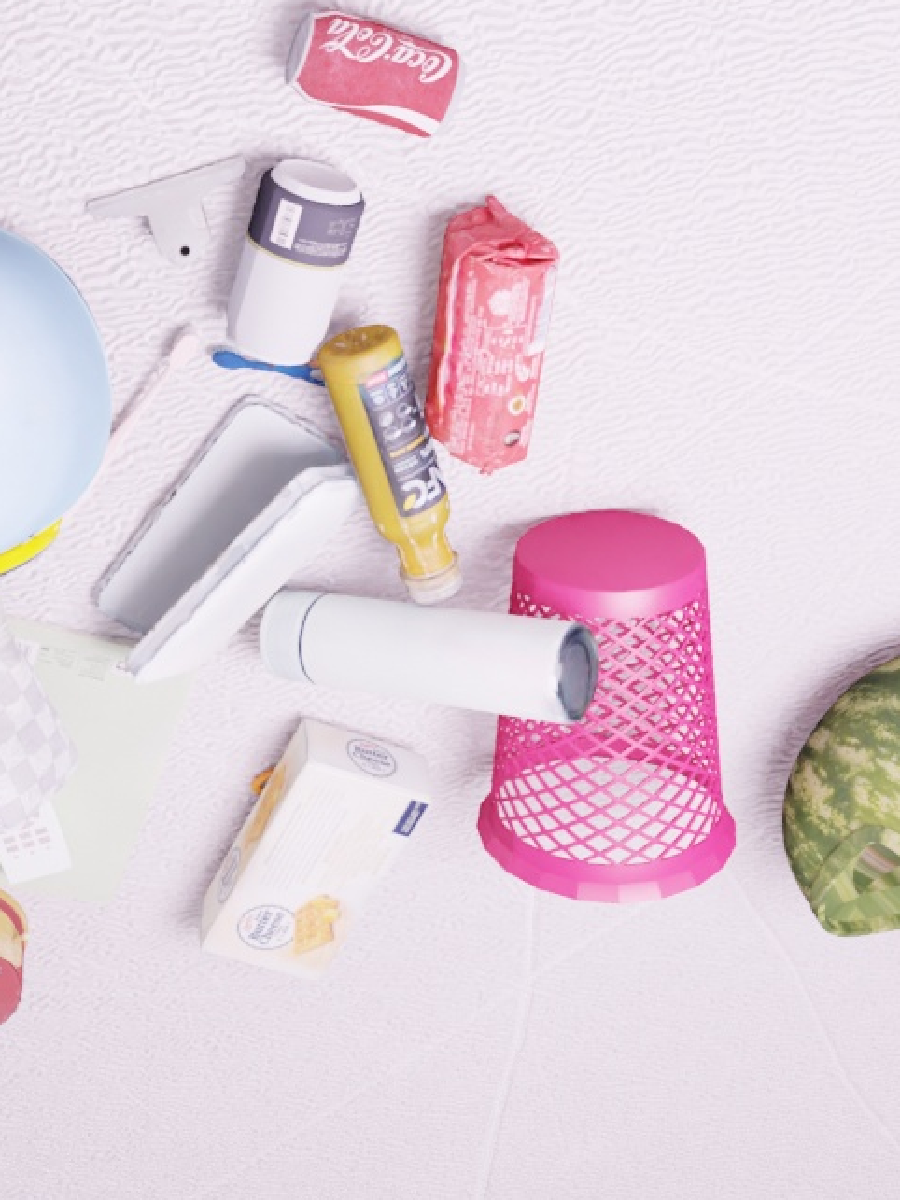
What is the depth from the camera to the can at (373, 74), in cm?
100.0
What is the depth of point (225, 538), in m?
1.124
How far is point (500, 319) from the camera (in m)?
1.045
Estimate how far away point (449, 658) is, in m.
1.114
